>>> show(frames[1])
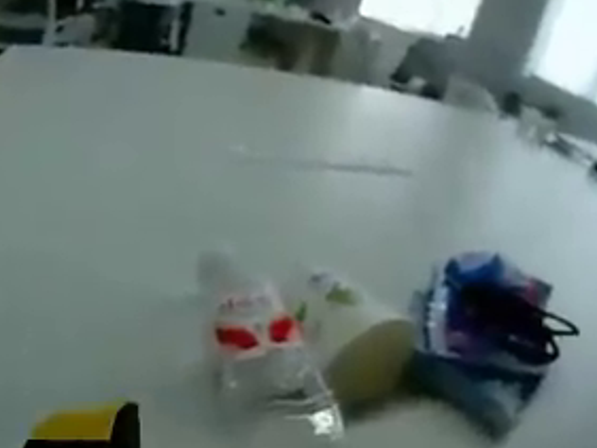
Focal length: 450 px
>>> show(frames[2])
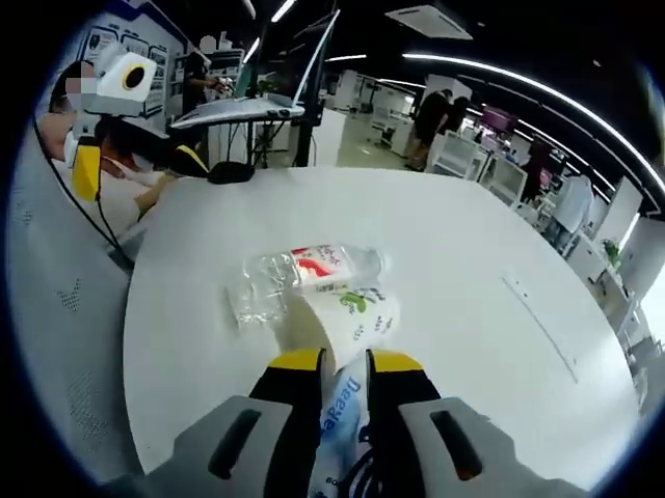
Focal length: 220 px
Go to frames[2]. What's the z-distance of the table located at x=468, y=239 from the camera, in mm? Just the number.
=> 411
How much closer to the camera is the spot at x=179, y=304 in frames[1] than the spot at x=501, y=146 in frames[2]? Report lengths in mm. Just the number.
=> 2034
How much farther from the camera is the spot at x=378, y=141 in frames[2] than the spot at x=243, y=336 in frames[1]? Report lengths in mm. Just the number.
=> 3982
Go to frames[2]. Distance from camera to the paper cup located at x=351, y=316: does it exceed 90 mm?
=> Yes.
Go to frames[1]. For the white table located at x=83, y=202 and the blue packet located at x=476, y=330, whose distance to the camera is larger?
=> white table
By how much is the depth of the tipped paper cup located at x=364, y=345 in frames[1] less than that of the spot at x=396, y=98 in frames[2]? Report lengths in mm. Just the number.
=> 3949
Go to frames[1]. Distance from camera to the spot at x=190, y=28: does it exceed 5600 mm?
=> No.
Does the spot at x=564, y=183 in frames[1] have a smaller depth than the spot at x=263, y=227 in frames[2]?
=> No.
